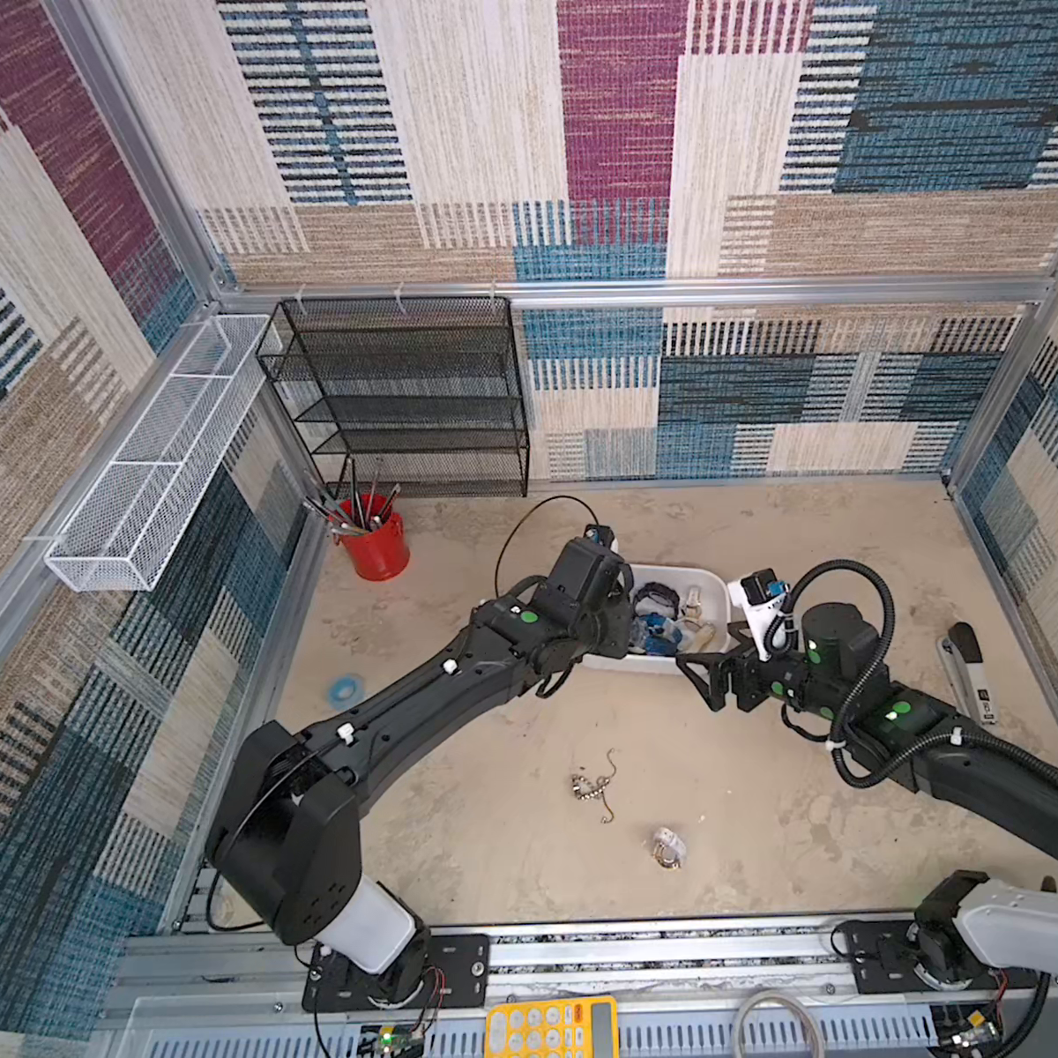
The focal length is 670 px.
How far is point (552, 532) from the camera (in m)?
1.166
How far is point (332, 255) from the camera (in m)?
0.919
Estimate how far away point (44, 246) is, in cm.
67.5
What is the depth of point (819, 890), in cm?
80.8
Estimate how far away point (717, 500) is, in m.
1.217
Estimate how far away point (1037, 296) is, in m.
0.972
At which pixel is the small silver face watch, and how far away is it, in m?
(669, 853), 0.788 m
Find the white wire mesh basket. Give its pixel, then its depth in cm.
(124, 525), 72.2 cm
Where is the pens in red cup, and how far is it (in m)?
(360, 520), 1.066 m
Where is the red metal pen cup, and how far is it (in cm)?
(380, 552), 106.6 cm
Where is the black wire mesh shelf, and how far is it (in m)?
(405, 391), 1.109 m
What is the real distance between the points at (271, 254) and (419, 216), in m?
0.219
